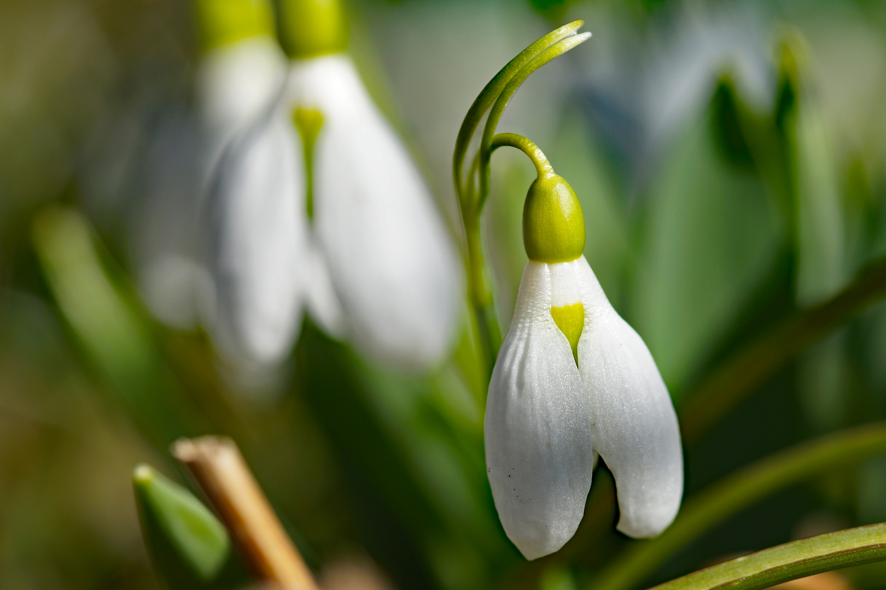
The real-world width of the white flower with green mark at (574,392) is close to 1.2 centimetres.
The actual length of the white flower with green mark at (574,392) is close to 2.8 centimetres.
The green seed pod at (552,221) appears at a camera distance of 7.9 centimetres.
